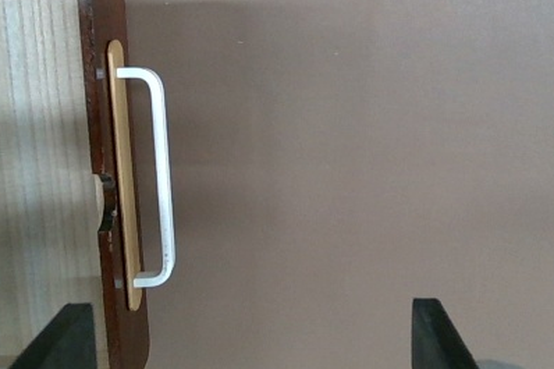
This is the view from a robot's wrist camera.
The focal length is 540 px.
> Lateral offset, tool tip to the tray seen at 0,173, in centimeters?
Left by 21 cm
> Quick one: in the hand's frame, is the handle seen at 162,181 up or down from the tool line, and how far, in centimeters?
Down by 4 cm
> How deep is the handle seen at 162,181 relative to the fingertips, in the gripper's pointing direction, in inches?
~10 in
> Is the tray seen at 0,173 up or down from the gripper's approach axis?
Down
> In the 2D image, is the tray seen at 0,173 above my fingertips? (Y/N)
Y
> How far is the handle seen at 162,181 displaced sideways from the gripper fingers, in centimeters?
Left by 8 cm
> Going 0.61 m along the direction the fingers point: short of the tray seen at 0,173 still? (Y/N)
N
